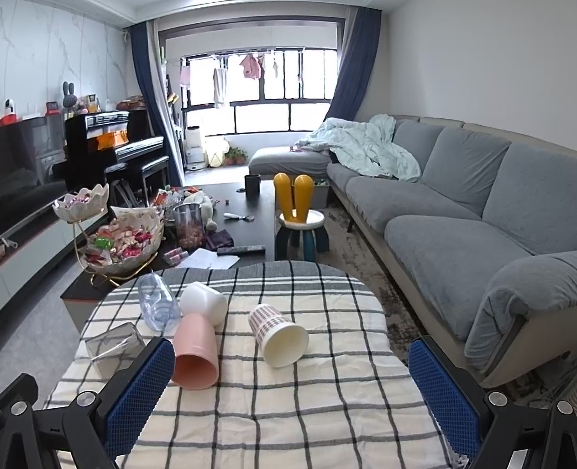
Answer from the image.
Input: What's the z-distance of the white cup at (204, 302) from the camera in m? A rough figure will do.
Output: 0.44 m
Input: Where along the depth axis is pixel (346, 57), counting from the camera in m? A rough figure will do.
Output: 2.87 m
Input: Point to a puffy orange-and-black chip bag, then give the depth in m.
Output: This photo doesn't show any puffy orange-and-black chip bag.
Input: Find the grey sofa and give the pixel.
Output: (493, 228)
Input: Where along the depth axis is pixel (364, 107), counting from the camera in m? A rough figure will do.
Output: 3.16 m
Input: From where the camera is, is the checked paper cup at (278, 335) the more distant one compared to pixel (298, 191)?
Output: no
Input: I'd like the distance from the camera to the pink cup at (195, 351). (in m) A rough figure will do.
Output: 0.32 m
